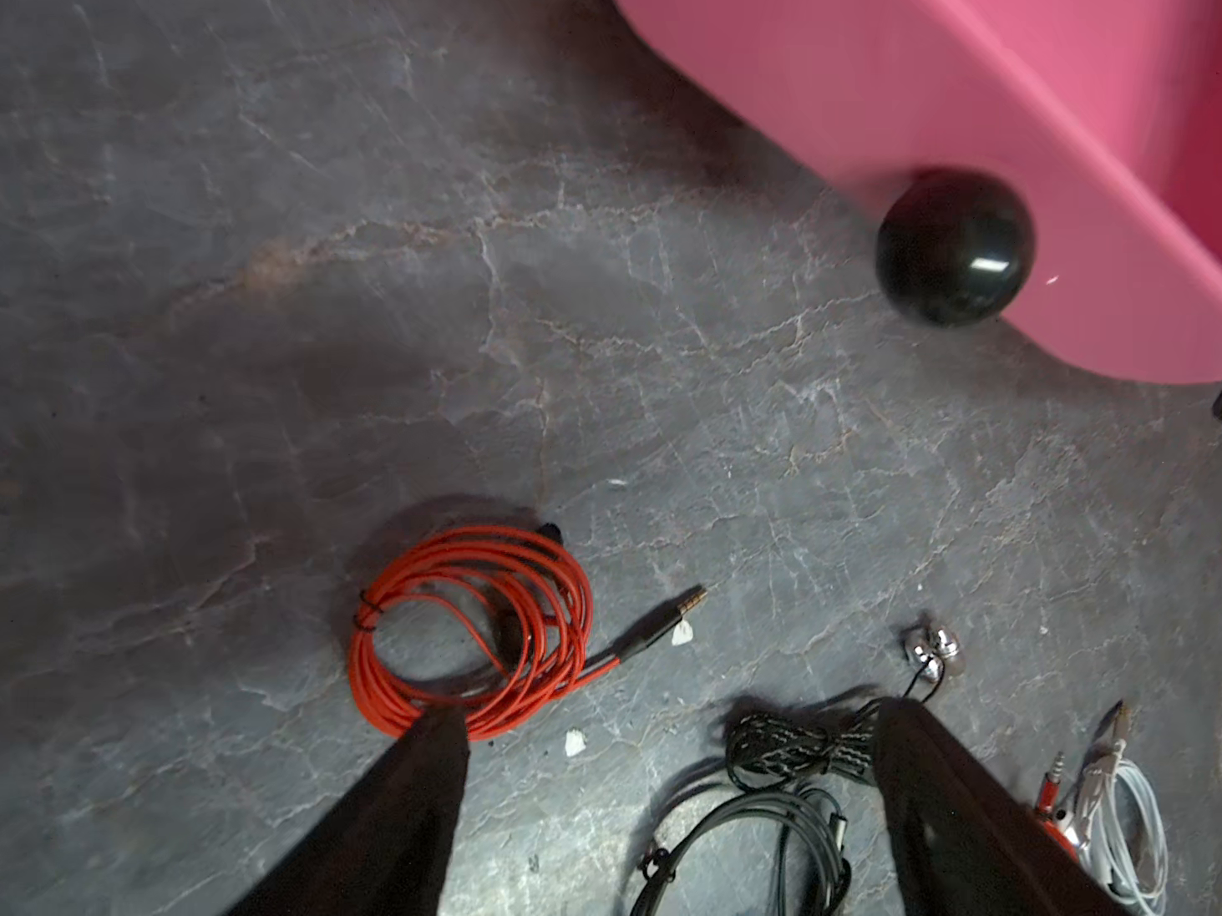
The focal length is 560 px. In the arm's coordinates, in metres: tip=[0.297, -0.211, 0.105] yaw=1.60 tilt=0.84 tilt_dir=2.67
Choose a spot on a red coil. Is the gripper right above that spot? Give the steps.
Red coil: at (476, 634)
Going straight down, the gripper lands at: (540, 656)
Error right in the picture ≈ -0.017 m
Error up in the picture ≈ 0.005 m
Picture right, in the arm's axes = (cos(yaw), sin(yaw)) = (cos(1.60), sin(1.60)) = (-0.029, 1.000)
Picture up, in the arm's axes = (-sin(yaw), cos(yaw)) = (-1.000, -0.029)
Move = error right · picture right + error up · picture up = -0.017 · (-0.029, 1.000) + 0.005 · (-1.000, -0.029) = (-0.005, -0.017) m
New position = tip + move = (0.297, -0.211) + (-0.005, -0.017) = (0.292, -0.228) m
Distance to move = √((-0.005)² + (-0.017)²) = 0.018 m
Lined up (within 0.02 m)? 0.018 < 0.02, so yes
